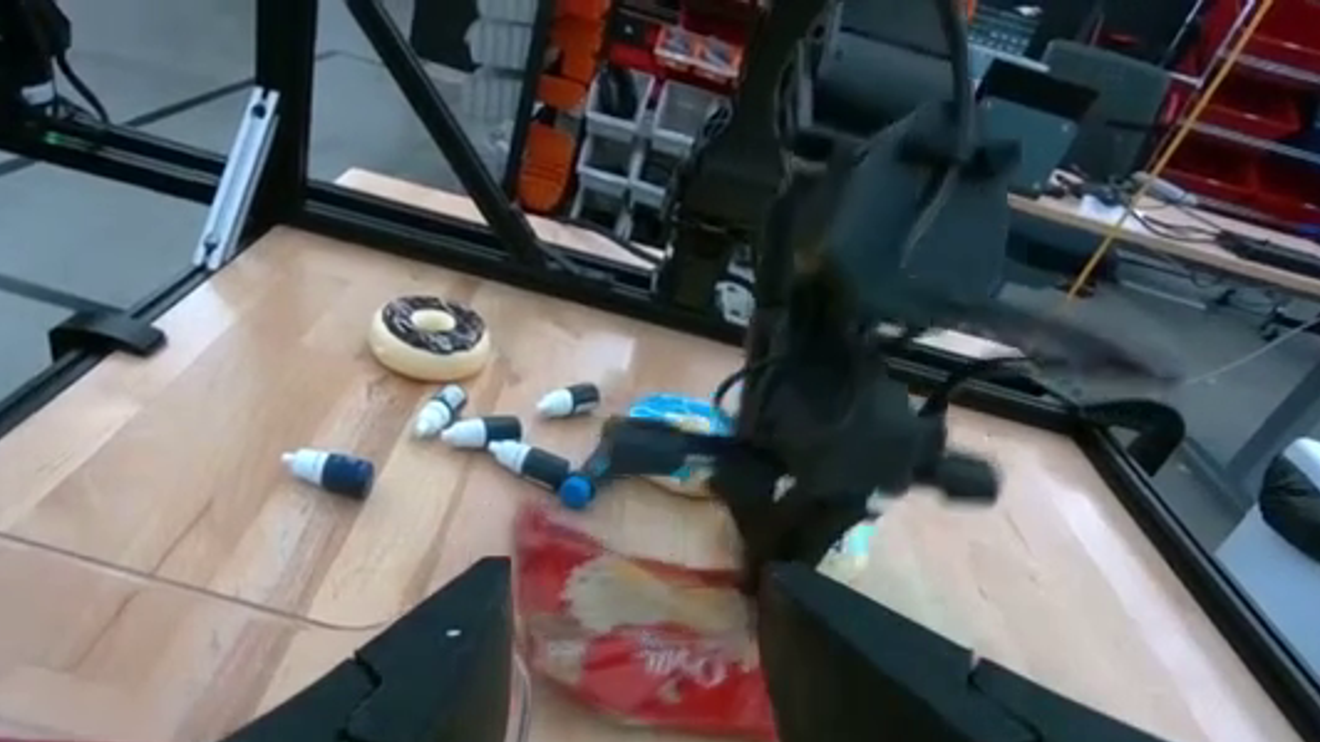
Operator: Relative to the red popcorn packet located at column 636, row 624, is the donut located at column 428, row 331 on the left or the right in the image?
Robot: Left
Operator: To reach the red popcorn packet in this image, which way should the donut go vertically?
Robot: Down
Operator: Is the donut narrow enough to be grasped by fingers that can open only to 1.6 inches? Answer yes or no.
Robot: No
